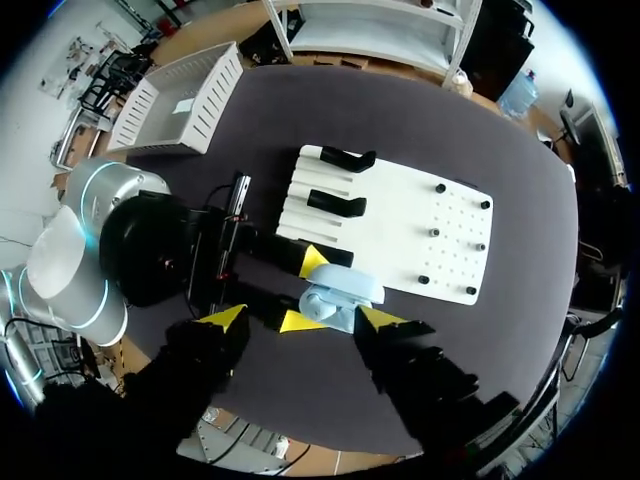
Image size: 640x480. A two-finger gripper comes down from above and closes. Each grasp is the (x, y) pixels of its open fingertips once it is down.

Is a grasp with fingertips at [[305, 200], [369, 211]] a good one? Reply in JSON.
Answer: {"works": true}

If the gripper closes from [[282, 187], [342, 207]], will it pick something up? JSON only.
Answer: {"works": false, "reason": "finger_hits_object"}

